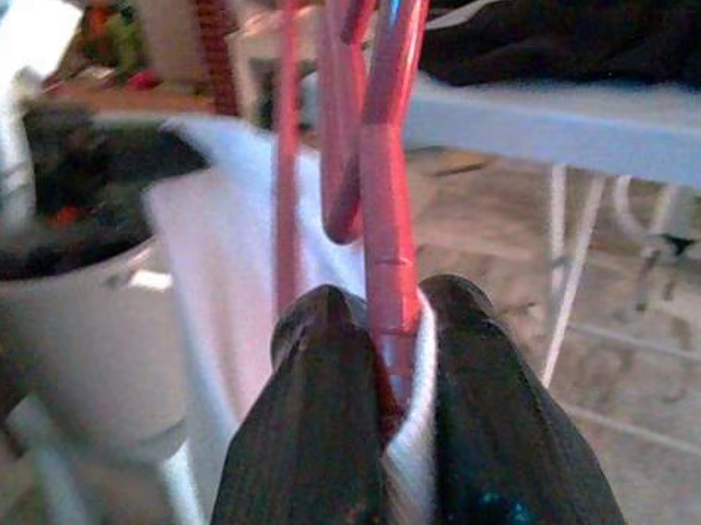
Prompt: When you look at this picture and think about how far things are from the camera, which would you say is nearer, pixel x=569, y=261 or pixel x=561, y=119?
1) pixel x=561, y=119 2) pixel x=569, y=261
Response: 1

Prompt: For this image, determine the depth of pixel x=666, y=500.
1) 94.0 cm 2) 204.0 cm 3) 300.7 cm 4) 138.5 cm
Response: 1

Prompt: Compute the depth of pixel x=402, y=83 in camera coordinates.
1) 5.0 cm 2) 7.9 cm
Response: 2

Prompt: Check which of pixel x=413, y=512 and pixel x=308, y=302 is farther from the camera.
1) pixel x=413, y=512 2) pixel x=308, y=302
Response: 2

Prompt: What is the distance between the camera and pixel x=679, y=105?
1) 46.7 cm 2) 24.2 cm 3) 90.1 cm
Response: 1

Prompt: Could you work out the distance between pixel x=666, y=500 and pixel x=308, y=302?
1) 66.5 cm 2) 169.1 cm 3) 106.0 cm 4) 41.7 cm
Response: 3

